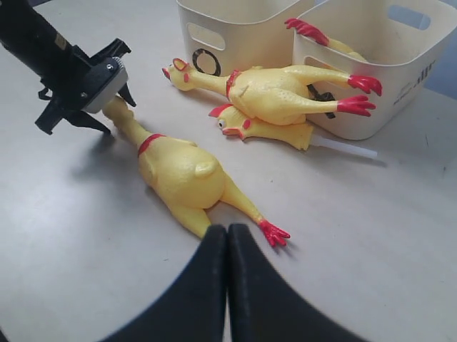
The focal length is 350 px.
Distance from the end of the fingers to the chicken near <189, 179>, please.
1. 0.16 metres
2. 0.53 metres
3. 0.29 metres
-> 3
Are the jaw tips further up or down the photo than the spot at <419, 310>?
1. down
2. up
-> 2
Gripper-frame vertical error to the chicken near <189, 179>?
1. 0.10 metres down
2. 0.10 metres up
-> 1
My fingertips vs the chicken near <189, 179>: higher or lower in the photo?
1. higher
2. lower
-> 2
